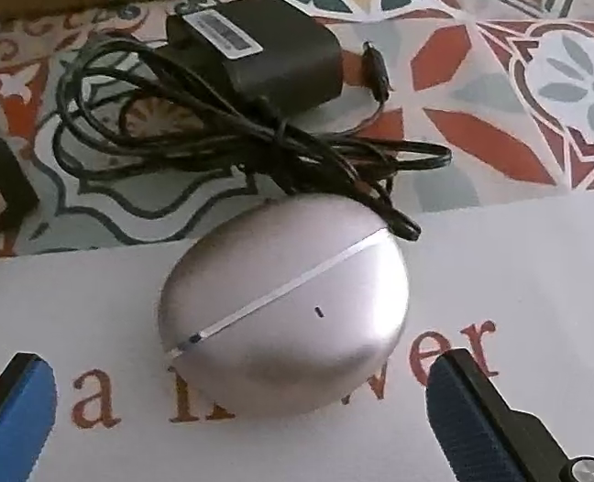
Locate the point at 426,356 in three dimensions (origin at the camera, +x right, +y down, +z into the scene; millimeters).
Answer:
(35, 31, 148)

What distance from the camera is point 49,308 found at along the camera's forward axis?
0.151 meters

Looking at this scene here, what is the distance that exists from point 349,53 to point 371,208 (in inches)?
3.62

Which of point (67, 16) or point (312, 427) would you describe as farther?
point (67, 16)

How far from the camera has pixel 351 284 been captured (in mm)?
127

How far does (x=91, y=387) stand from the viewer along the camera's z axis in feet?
0.457

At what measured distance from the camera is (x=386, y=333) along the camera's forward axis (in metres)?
0.127

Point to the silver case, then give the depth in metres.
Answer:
(285,311), 0.122 metres

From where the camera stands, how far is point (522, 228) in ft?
0.559

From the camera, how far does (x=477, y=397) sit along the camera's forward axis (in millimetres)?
96

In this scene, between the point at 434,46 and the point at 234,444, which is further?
the point at 434,46

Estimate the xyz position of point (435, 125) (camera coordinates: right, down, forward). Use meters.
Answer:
(0.050, -0.040, 0.193)

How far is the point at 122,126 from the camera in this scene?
0.612 feet

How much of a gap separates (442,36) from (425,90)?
1.50 inches

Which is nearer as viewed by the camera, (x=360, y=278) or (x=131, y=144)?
(x=360, y=278)

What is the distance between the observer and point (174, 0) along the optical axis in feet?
0.769

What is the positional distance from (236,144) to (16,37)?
14.2cm

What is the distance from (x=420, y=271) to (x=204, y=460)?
7.9 centimetres
